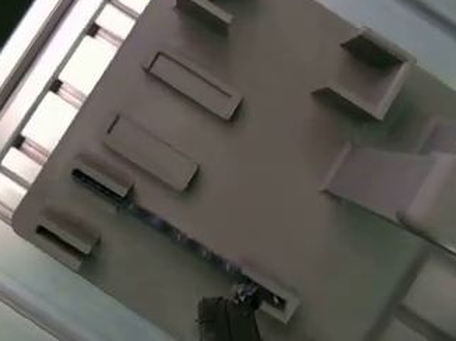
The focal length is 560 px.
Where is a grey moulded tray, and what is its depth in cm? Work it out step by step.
Pixel: (259, 143)
Edges: (104, 76), (412, 271)
Size in the image = sqrt((412 - 104)**2 + (271 - 76)**2) = 365 px
Physical size ~ 21.3 cm
Distance = focal length * physical size / size in the image = 560 * 21.3 / 365 = 32.7 cm
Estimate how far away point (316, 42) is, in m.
0.324
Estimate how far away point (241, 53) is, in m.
0.323
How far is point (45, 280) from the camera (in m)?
0.323
